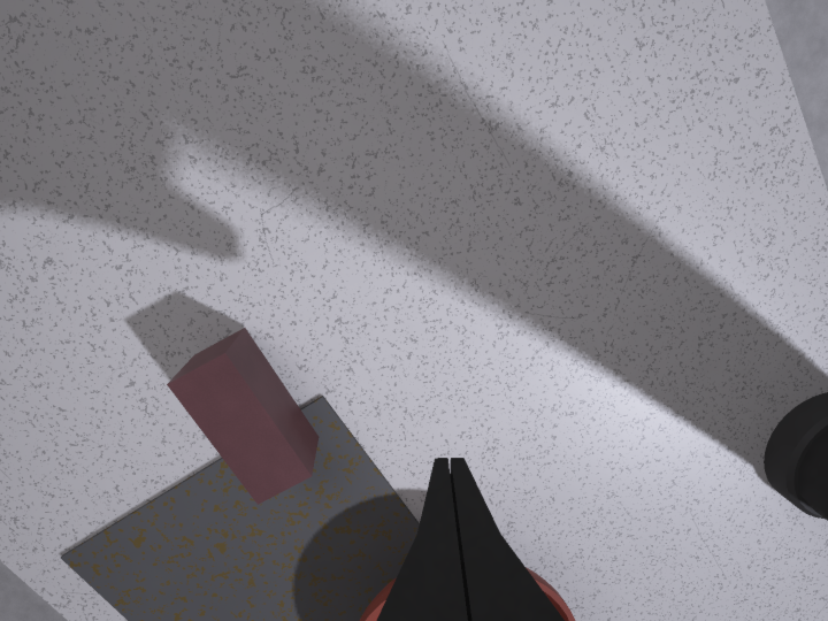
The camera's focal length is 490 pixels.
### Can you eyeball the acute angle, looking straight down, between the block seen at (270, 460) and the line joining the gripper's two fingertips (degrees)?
63

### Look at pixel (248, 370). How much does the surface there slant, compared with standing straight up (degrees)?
0

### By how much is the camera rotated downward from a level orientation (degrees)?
73

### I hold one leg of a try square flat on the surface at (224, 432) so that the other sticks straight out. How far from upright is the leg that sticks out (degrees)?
0

